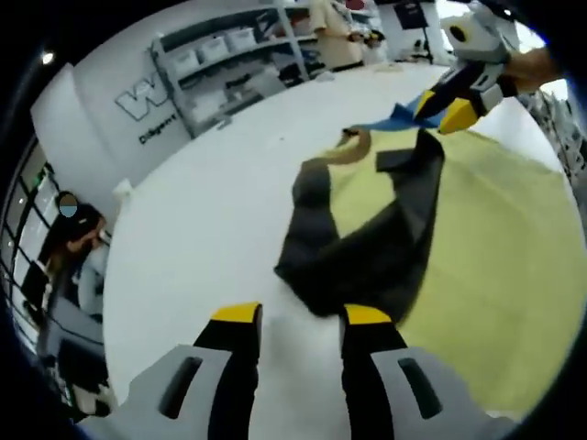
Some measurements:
Input: between point (233, 321) and point (141, 158) which is further from camera
Output: Point (141, 158).
Input: How much larger is the depth of point (386, 151) than that of point (295, 329)? (in inches)
Output: 3.8 inches.
Input: i need the depth for point (215, 240)
(in inches)
Output: 8.6 inches.
Input: How far are point (212, 258) and point (215, 240) from each other? (in inches)
Output: 1.0 inches.
